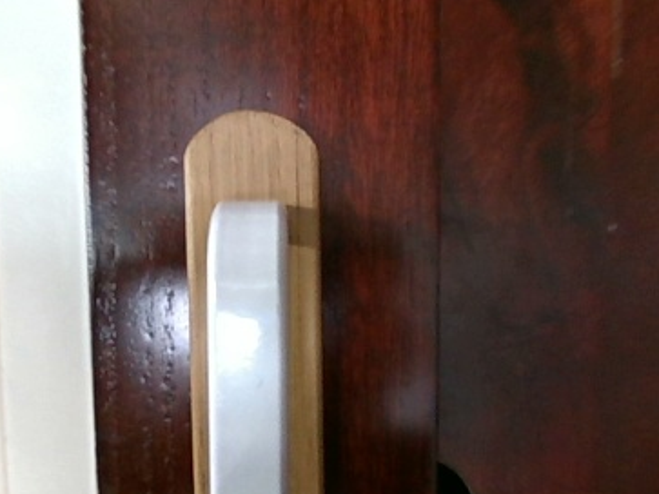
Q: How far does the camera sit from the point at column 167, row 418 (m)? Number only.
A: 0.158
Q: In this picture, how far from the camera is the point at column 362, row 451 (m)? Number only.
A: 0.155
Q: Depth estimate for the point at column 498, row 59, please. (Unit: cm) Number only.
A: 20.7
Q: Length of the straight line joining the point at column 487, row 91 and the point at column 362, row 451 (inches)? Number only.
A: 4.3
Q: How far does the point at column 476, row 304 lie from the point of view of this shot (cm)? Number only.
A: 20.7
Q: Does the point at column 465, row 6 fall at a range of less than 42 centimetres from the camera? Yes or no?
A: Yes.
